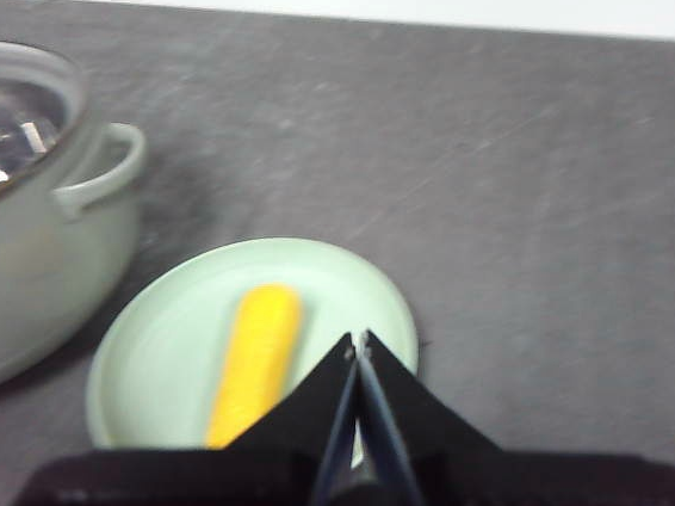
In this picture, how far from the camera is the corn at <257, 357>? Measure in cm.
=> 32.5 cm
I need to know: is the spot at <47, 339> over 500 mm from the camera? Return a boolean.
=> false
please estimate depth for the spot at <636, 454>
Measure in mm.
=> 314 mm
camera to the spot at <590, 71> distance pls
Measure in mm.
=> 634 mm
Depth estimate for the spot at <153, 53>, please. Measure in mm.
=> 710 mm
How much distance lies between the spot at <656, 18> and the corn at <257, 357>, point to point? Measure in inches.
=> 26.9 in
